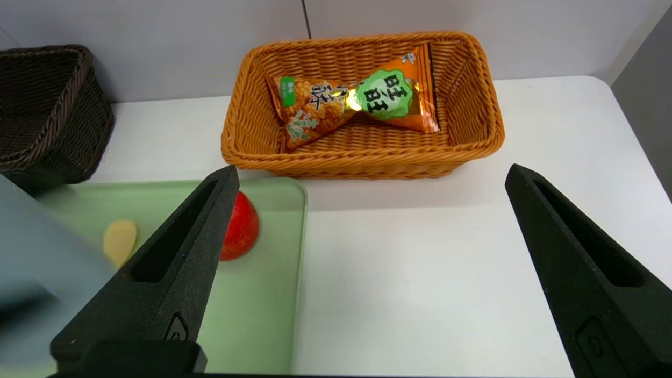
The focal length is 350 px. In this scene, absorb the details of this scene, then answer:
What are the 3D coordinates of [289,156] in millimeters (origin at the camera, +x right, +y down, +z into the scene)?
(-47, -33, 353)

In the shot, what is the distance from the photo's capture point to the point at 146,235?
16.81 inches

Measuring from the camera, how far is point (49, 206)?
0.466 m

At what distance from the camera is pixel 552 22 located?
0.419 meters

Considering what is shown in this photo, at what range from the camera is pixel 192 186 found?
1.482 ft

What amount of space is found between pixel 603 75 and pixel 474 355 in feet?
1.419

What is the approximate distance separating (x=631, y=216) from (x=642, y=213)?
13 mm

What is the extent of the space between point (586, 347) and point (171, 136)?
1.769ft

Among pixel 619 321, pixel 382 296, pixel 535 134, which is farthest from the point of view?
pixel 535 134

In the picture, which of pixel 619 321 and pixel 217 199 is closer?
pixel 619 321

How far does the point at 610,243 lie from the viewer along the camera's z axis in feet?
0.264

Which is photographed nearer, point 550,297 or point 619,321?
point 619,321

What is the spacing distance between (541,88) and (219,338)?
1.681 ft

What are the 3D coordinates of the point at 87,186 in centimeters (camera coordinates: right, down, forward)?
(-33.1, -0.4, 46.7)

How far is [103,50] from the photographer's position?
48.3cm

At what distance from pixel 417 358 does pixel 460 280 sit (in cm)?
8.9

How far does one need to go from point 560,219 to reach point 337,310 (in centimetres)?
29.5

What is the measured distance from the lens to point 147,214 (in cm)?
44.1

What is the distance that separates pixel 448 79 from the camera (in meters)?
0.448

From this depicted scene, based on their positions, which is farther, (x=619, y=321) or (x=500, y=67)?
(x=500, y=67)

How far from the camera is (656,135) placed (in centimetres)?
53.4

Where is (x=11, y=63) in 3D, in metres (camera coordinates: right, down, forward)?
(-0.453, -0.175, 0.490)

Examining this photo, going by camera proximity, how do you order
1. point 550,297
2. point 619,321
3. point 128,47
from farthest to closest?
point 128,47
point 550,297
point 619,321
